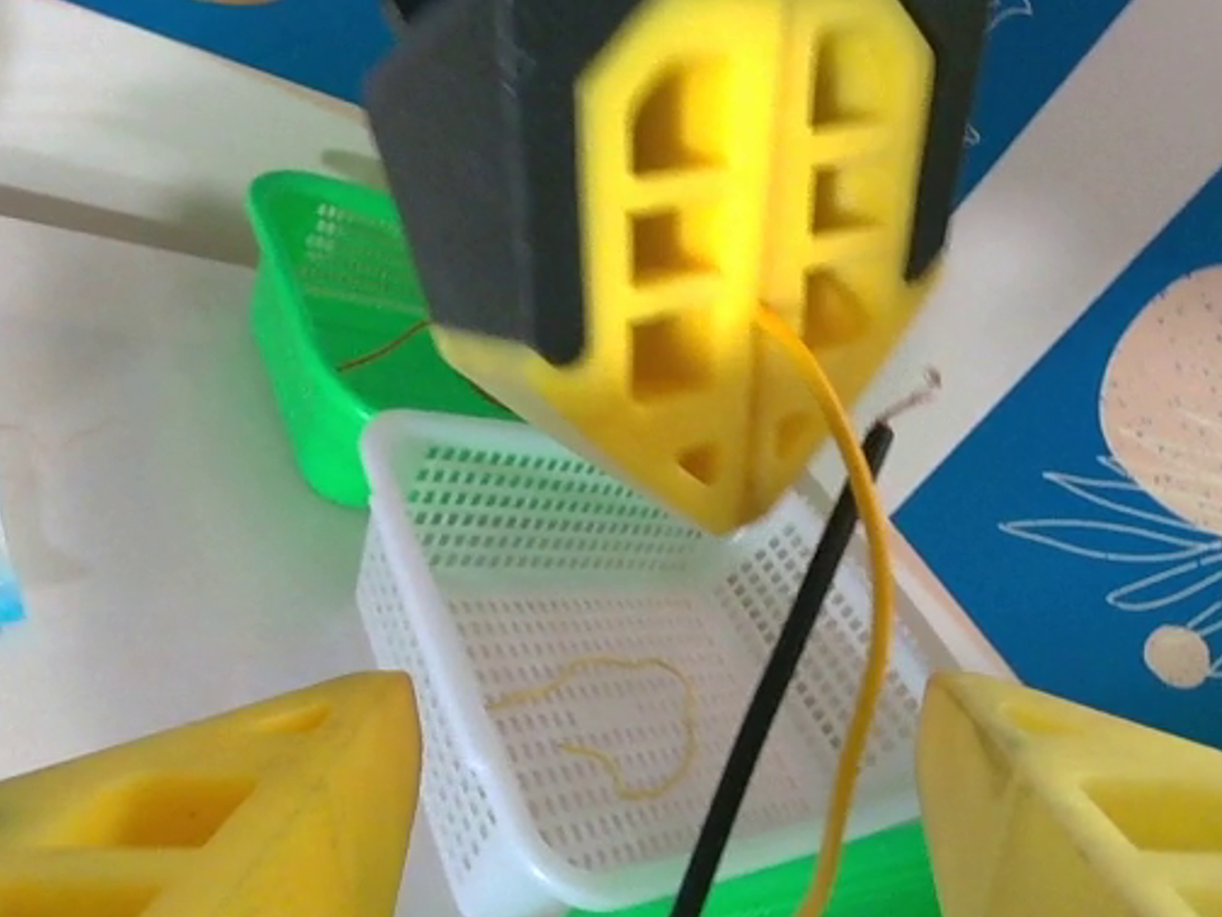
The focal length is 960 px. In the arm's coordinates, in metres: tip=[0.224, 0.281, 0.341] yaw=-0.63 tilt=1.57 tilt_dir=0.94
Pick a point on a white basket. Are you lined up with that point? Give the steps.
White basket: at (457, 447)
Spot straight below the gripper: below the picture
Error right in the picture ≈ 0.012 m
Error up in the picture ≈ 0.377 m
Picture right, in the arm's axes = (cos(yaw), sin(yaw)) = (cos(-0.63), sin(-0.63)) = (0.808, -0.589)
Picture up, in the arm's axes = (-sin(yaw), cos(yaw)) = (0.589, 0.808)
Move = error right * picture right + error up * picture up = 0.012 * (0.808, -0.589) + 0.377 * (0.589, 0.808) = (0.232, 0.298) m
Goal = tip + move = (0.224, 0.281) + (0.232, 0.298) = (0.456, 0.579) m
Distance to move = sqrt(0.232^2 + 0.298^2) = 0.378 m
Lined up (within 0.02 m)? 0.378 >= 0.02, so no
